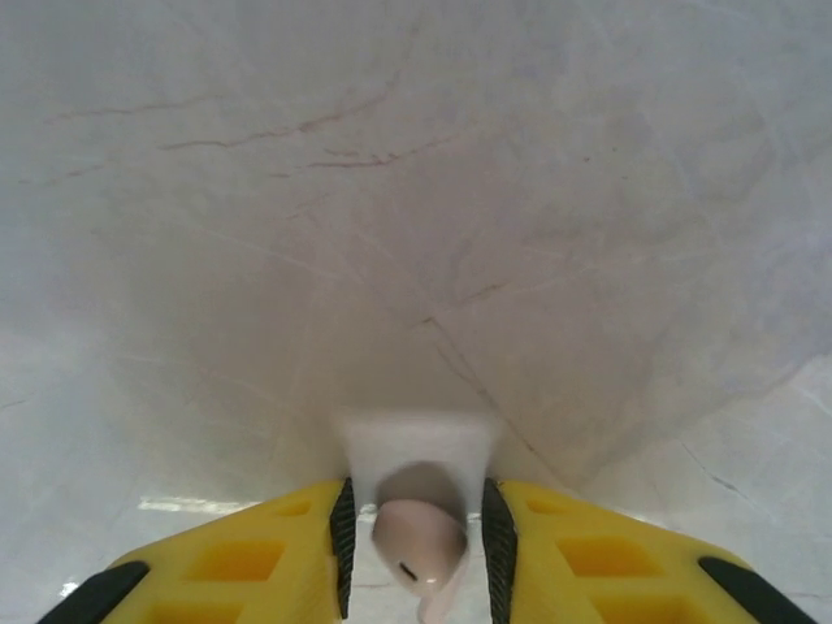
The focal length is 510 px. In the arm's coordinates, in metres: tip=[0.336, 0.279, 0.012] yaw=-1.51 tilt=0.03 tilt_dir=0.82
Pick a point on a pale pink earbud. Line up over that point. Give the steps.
Pale pink earbud: pixel (419, 536)
Going straight down, the gripper lands at: (418, 506)
Error right in the image ≈ 0.000 m
Error up in the image ≈ -0.001 m
Image right, in the arm's axes = (cos(yaw), sin(yaw)) = (cos(-1.51), sin(-1.51)) = (0.061, -0.998)
Image up, in the arm's axes = (-sin(yaw), cos(yaw)) = (0.998, 0.061)
Move = error right · image right + error up · image up = 0.000 · (0.061, -0.998) + (-0.001) · (0.998, 0.061) = (-0.001, 0.000) m
New position = tip + move = (0.336, 0.279) + (-0.001, 0.000) = (0.335, 0.279) m
Distance to move = √((-0.001)² + 0.000²) = 0.001 m
Lined up before moving (within 0.02 m)? 0.001 < 0.02, so yes
